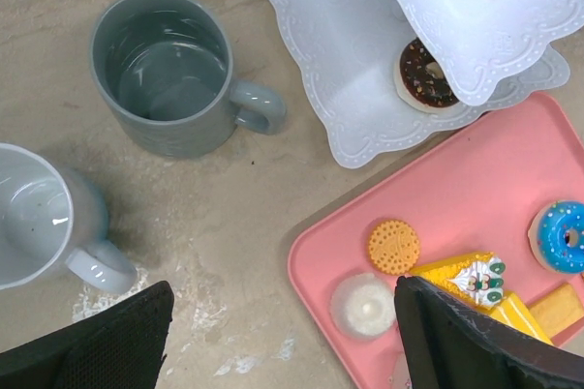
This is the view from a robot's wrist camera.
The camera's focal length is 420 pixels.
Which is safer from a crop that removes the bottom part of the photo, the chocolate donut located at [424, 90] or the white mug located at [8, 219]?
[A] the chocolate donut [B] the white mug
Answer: [A]
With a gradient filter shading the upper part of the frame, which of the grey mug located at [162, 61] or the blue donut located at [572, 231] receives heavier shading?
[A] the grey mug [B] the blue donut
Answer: [A]
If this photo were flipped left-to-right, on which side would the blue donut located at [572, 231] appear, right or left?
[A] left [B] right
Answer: [A]
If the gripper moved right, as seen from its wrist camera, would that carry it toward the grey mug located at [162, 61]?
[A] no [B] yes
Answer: [A]
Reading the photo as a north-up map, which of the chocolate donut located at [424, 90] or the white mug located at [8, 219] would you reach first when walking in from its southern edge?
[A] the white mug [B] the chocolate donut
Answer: [A]
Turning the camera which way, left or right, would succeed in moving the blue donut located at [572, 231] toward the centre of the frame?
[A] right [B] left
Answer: [A]
